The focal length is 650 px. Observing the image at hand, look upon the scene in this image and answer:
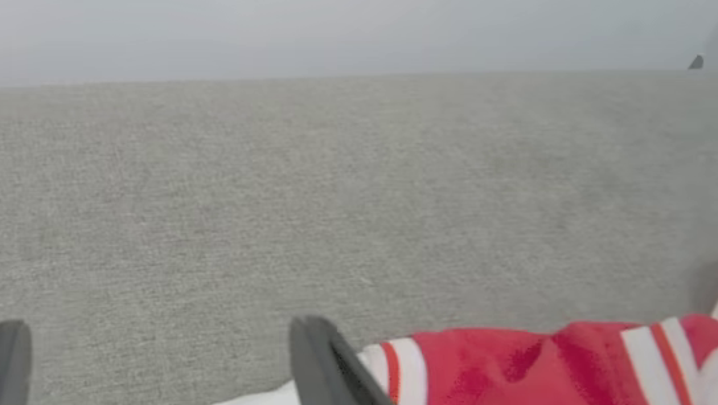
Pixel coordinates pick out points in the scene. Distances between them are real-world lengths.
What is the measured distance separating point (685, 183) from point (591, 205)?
0.054 metres

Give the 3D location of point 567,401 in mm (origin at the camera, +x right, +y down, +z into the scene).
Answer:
(61, 61, 218)

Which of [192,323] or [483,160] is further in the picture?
[483,160]

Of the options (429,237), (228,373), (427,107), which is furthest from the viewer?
(427,107)

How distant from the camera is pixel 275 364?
0.229 meters

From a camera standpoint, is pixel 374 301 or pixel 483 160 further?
pixel 483 160

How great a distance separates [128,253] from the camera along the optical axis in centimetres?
25.2

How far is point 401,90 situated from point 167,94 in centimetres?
12.6

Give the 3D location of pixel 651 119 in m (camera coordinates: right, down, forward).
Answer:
(0.145, -0.042, 0.390)

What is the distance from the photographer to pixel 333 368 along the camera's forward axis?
0.294ft

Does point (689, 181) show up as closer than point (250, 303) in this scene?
No

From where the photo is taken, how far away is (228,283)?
250mm

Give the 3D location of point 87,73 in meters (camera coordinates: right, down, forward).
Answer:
(-0.210, -0.104, 0.486)

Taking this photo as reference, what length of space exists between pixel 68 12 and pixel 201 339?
331 mm

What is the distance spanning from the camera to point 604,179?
34.1 centimetres

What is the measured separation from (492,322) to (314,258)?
70mm

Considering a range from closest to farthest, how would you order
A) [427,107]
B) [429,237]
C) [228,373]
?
[228,373] → [429,237] → [427,107]

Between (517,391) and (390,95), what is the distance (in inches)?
7.63

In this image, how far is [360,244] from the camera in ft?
0.915

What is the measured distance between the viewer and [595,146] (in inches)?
14.19

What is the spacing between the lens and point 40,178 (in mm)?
275

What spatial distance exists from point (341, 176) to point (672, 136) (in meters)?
0.176

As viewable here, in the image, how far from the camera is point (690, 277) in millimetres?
304
